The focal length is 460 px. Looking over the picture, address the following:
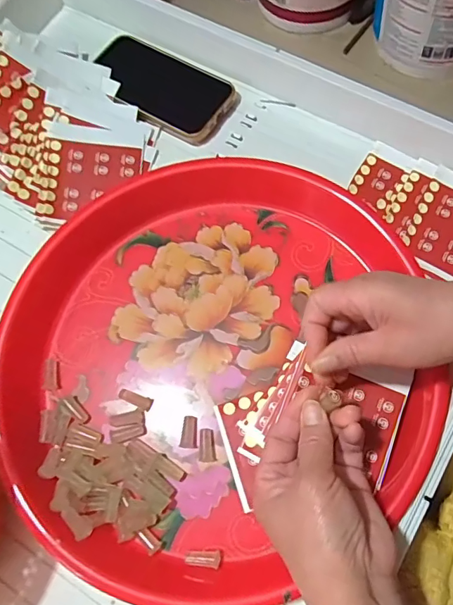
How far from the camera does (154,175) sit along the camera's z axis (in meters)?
0.410

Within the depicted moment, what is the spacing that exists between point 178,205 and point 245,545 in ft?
0.933

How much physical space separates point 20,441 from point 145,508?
103mm

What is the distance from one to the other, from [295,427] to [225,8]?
135.5cm

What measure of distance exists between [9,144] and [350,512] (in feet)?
1.390

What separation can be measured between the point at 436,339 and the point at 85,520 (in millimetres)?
269

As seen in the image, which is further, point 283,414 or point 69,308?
point 69,308

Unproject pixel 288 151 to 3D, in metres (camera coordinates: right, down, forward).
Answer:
(0.063, -0.145, 0.445)

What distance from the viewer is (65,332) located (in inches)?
15.90

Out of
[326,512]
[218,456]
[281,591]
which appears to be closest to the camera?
[326,512]

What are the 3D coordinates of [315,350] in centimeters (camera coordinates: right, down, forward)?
(6.0, 3.2, 29.8)

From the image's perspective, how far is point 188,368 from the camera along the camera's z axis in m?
0.377

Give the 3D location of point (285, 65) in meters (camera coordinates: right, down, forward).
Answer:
(0.058, -0.221, 0.435)

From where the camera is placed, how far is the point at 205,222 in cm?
42.2

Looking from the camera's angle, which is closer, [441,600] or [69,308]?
[441,600]

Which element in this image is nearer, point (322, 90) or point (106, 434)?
point (106, 434)

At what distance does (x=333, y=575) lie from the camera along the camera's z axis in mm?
238

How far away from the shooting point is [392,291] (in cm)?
26.9

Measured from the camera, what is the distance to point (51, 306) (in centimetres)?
40.4

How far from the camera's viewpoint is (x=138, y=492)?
0.346 m

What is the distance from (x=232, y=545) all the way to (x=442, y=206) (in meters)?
0.324

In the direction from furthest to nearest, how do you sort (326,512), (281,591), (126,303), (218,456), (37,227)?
1. (37,227)
2. (126,303)
3. (218,456)
4. (281,591)
5. (326,512)

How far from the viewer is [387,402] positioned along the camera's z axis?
0.328 metres
